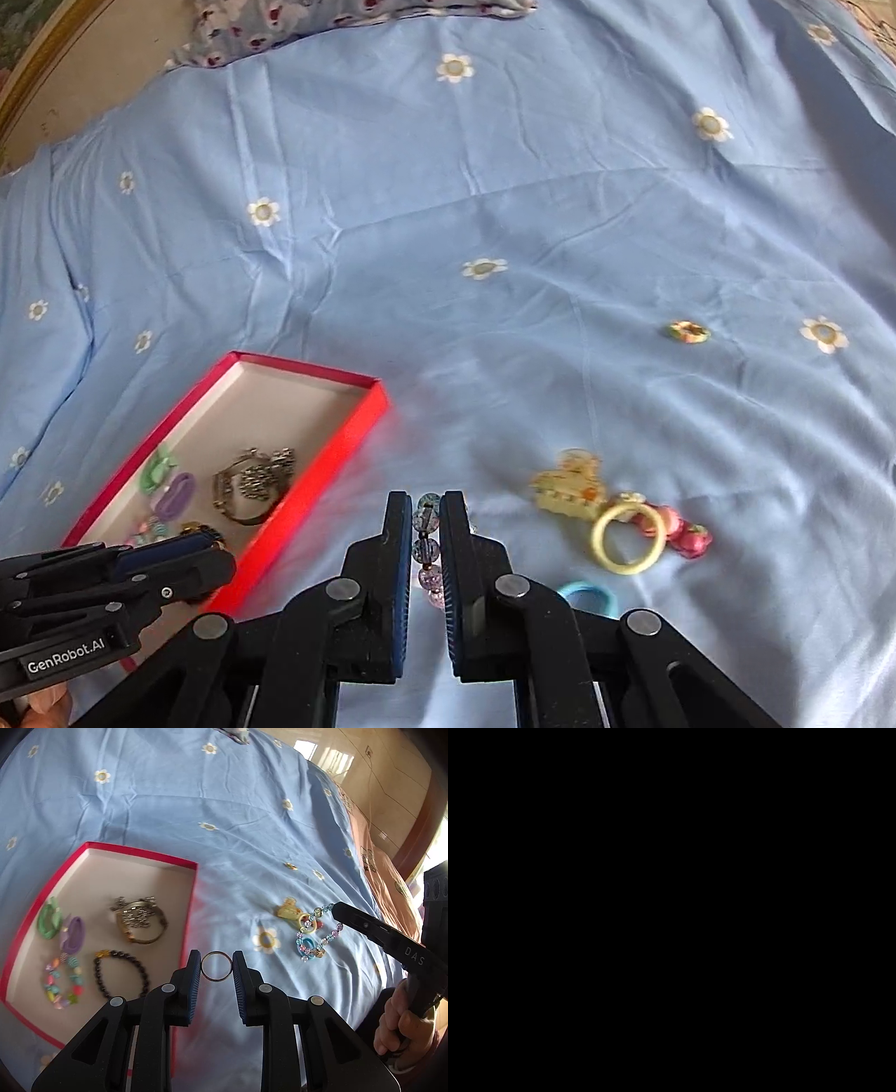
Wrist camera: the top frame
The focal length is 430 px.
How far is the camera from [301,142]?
20.40 inches

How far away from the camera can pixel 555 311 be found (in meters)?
0.350

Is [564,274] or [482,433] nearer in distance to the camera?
[482,433]

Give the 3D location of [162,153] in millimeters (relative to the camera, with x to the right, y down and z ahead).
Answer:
(-447, -348, 521)

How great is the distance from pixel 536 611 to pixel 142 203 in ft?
2.609

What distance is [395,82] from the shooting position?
1.576ft

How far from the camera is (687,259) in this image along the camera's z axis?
0.362m

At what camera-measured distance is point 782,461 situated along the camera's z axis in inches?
7.44

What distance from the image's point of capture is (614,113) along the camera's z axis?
1.382ft

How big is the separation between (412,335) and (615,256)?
0.209 meters

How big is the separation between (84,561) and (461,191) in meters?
0.505

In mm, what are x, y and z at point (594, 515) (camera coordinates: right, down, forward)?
(76, 76, 203)

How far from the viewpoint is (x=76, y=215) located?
0.600 meters

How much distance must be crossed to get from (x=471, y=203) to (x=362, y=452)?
0.325 m

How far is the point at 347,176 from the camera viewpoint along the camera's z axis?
524 millimetres

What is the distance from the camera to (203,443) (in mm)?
358

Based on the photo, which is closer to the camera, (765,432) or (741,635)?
(741,635)

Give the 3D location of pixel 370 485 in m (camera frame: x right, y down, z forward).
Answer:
(-0.051, 0.081, 0.276)

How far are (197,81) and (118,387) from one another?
1.665ft

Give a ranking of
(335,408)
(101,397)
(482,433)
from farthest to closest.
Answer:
(101,397) → (335,408) → (482,433)

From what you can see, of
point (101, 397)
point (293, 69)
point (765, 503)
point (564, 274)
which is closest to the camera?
point (765, 503)

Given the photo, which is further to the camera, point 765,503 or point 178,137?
point 178,137

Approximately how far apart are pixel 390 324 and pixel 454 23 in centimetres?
42.4
